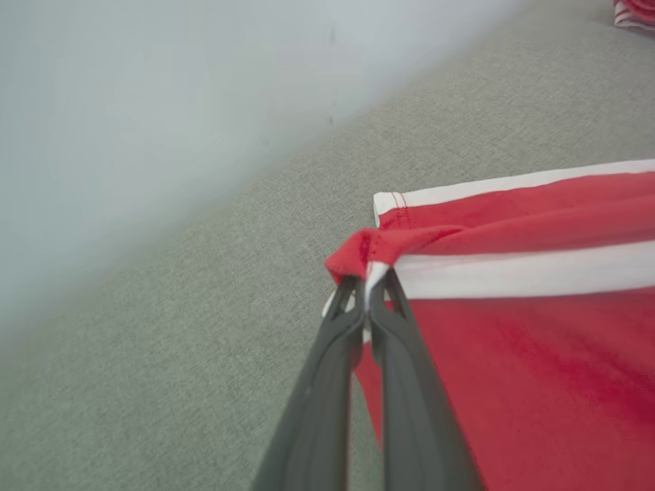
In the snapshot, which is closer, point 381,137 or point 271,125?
point 381,137

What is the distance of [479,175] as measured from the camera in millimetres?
217

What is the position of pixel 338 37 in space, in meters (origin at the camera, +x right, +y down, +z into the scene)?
(0.013, -0.237, 0.379)

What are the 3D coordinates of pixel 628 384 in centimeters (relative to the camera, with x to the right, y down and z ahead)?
(14.1, 6.5, 13.3)

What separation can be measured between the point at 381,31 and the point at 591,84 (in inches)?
9.89

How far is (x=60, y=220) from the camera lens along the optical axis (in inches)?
13.39

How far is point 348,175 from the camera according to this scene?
25.0cm

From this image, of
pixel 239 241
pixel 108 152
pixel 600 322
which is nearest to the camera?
pixel 600 322

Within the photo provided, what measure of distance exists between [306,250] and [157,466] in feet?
0.45

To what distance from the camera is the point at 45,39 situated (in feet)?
0.85

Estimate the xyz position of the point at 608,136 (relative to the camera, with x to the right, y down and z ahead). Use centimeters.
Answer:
(20.0, -7.9, 21.2)

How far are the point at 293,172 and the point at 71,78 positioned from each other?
0.641 feet

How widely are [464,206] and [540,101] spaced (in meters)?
0.14

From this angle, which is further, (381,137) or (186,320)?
(381,137)

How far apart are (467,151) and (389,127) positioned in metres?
0.07

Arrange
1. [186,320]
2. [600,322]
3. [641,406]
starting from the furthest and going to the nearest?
[186,320] > [600,322] > [641,406]

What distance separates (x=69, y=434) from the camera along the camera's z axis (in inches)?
7.10

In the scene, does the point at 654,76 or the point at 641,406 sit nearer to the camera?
the point at 641,406

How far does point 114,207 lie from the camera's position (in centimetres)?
36.1

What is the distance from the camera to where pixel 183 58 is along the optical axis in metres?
0.31

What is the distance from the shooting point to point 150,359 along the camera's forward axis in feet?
0.64

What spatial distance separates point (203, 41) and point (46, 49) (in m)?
0.12

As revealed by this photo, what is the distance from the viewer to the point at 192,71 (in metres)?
0.33
